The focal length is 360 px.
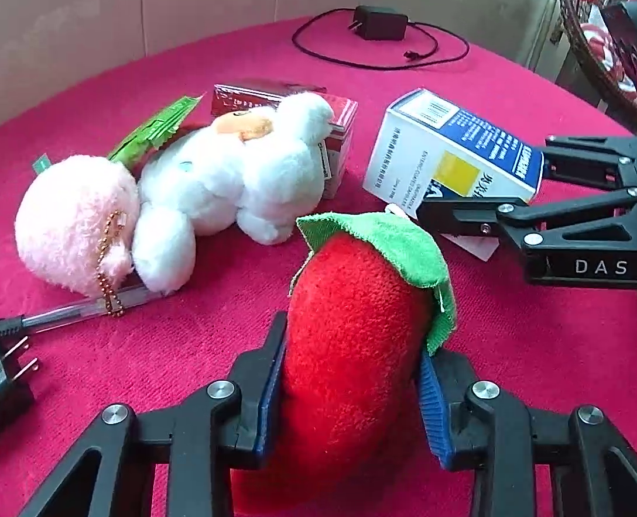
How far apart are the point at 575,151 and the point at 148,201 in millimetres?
227

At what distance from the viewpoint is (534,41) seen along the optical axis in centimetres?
146.2

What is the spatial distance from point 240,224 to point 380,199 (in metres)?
0.088

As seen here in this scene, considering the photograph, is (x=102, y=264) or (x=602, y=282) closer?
(x=602, y=282)

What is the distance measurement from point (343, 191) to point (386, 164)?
0.040 metres

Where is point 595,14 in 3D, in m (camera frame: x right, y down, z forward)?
(1.122, -0.998, 0.890)

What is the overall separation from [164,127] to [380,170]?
0.373 feet

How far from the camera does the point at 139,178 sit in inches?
6.54

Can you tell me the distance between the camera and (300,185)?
147 mm

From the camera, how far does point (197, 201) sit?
0.151m

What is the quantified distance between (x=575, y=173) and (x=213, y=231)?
0.656 ft

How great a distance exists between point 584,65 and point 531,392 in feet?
3.921

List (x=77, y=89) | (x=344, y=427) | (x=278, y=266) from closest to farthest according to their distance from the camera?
(x=344, y=427) → (x=278, y=266) → (x=77, y=89)

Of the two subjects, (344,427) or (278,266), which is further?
(278,266)

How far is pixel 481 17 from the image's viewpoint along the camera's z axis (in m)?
0.917

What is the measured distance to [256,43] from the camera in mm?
370

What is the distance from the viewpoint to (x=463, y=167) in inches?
6.26

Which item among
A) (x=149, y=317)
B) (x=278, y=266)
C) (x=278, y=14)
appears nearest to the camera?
(x=149, y=317)

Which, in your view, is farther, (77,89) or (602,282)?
(77,89)

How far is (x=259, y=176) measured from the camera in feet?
0.448

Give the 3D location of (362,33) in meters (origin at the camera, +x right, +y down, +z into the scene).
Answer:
(0.054, -0.300, 0.411)

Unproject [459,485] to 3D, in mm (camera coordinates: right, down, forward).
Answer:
(54, 92, 116)

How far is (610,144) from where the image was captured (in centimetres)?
15.0
